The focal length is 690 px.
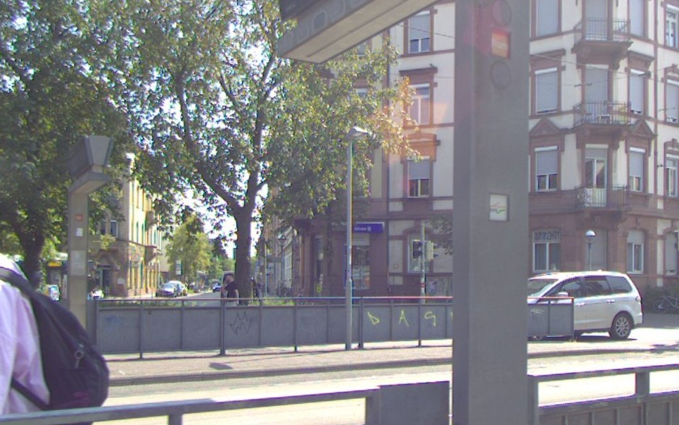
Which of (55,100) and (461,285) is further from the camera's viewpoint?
(55,100)

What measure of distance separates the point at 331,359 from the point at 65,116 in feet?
41.5

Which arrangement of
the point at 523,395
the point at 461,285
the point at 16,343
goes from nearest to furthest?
the point at 16,343, the point at 461,285, the point at 523,395

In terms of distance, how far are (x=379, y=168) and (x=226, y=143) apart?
17102mm

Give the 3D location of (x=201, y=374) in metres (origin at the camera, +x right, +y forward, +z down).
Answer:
(-2.01, 10.00, 2.27)

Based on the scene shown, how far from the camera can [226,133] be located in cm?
2178

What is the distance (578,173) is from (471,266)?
31660 millimetres

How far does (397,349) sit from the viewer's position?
12225 millimetres

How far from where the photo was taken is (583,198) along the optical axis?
3243 cm

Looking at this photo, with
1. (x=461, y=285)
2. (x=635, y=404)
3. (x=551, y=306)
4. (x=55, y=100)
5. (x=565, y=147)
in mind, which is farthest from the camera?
(x=565, y=147)

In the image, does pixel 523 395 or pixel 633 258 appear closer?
pixel 523 395

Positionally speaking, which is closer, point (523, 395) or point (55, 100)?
point (523, 395)

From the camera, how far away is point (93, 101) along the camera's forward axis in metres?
17.5

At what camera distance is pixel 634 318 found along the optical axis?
18137 millimetres

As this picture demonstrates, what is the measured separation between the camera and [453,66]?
2.61 meters

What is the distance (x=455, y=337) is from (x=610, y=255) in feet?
105

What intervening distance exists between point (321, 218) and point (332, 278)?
309 centimetres

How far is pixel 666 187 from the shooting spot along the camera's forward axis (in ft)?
114

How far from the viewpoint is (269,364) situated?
34.6 feet

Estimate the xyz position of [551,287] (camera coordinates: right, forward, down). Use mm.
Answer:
(5396, 17355, 1847)

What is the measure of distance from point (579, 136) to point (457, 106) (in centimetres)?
3194

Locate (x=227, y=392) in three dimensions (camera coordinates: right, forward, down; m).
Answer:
(-1.43, 8.76, 2.22)

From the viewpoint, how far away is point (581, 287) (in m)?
17.9
